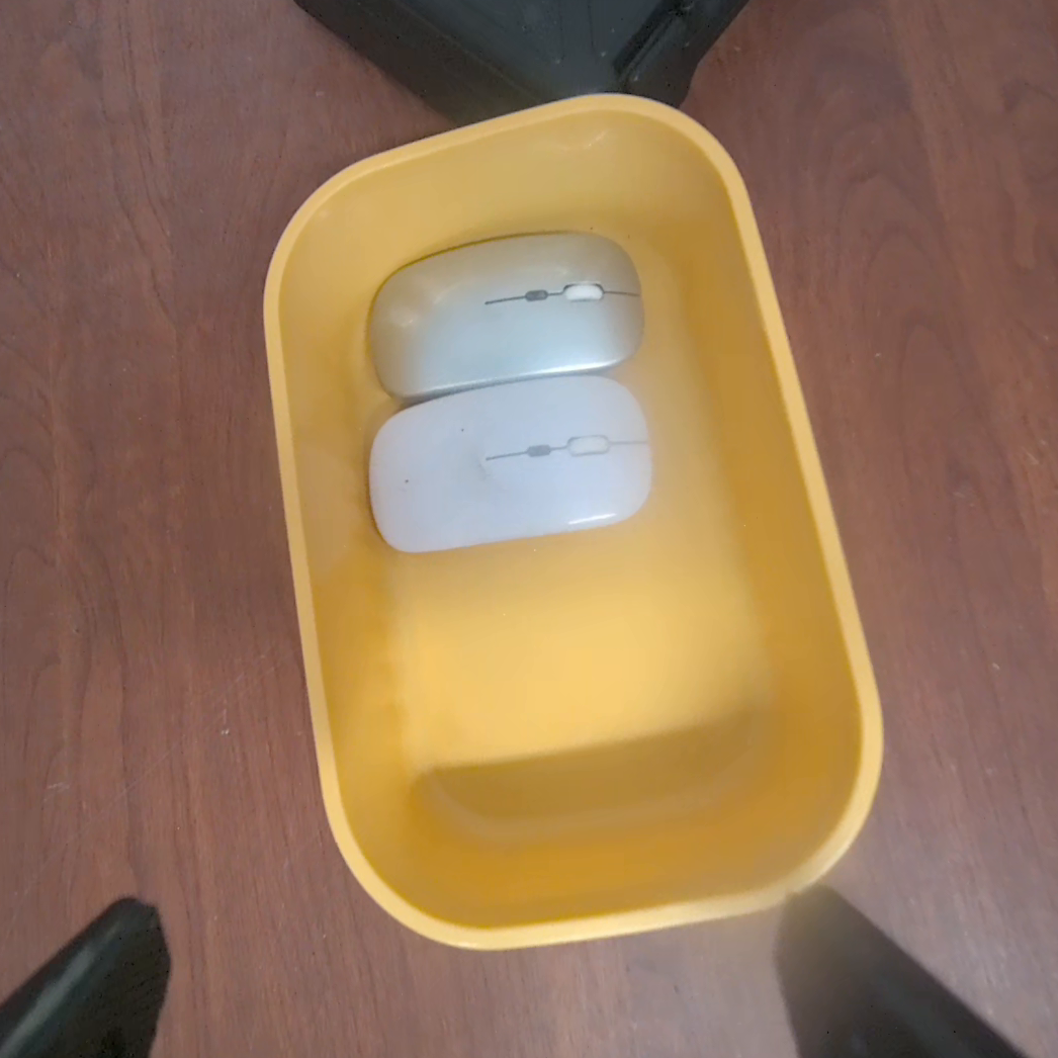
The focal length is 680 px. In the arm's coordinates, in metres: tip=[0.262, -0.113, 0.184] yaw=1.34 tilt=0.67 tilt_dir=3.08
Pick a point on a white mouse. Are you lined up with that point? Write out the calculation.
White mouse: pixel (505, 462)
Where the gripper would land if lowered vertically: (543, 753)
Error right in the image ≈ -0.011 m
Error up in the image ≈ 0.102 m
Image right, in the arm's axes = (cos(yaw), sin(yaw)) = (cos(1.34), sin(1.34)) = (0.229, 0.973)
Image up, in the arm's axes = (-sin(yaw), cos(yaw)) = (-0.973, 0.229)
Move = error right × image right + error up × image up = -0.011 × (0.229, 0.973) + 0.102 × (-0.973, 0.229) = (-0.102, 0.013) m
Target = tip + move = (0.262, -0.113) + (-0.102, 0.013) = (0.160, -0.100) m
Length of the move = √((-0.102)² + 0.013²) = 0.103 m
Lined up (within 0.02 m)? 0.103 ≥ 0.02, so no
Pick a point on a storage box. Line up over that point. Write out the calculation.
Storage box: pixel (599, 706)
Where the gripper would land if lowered vertically: (543, 753)
Error right in the image ≈ 0.023 m
Error up in the image ≈ 0.017 m
Image right, in the arm's axes = (cos(yaw), sin(yaw)) = (cos(1.34), sin(1.34)) = (0.229, 0.973)
Image up, in the arm's axes = (-sin(yaw), cos(yaw)) = (-0.973, 0.229)
Move = error right × image right + error up × image up = 0.023 × (0.229, 0.973) + 0.017 × (-0.973, 0.229) = (-0.011, 0.026) m
Target = tip + move = (0.262, -0.113) + (-0.011, 0.026) = (0.251, -0.087) m
Length of the move = √((-0.011)² + 0.026²) = 0.028 m
Lined up before moving (within 0.02 m)? 0.028 ≥ 0.02, so no
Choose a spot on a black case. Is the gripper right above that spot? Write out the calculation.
Black case: pixel (511, 7)
Where the gripper would land if lowered vertically: (543, 753)
Error right in the image ≈ -0.001 m
Error up in the image ≈ 0.250 m
Image right, in the arm's axes = (cos(yaw), sin(yaw)) = (cos(1.34), sin(1.34)) = (0.229, 0.973)
Image up, in the arm's axes = (-sin(yaw), cos(yaw)) = (-0.973, 0.229)
Move = error right × image right + error up × image up = -0.001 × (0.229, 0.973) + 0.250 × (-0.973, 0.229) = (-0.243, 0.056) m
Target = tip + move = (0.262, -0.113) + (-0.243, 0.056) = (0.019, -0.057) m
Length of the move = √((-0.243)² + 0.056²) = 0.249 m
Lined up (within 0.02 m)? 0.249 ≥ 0.02, so no
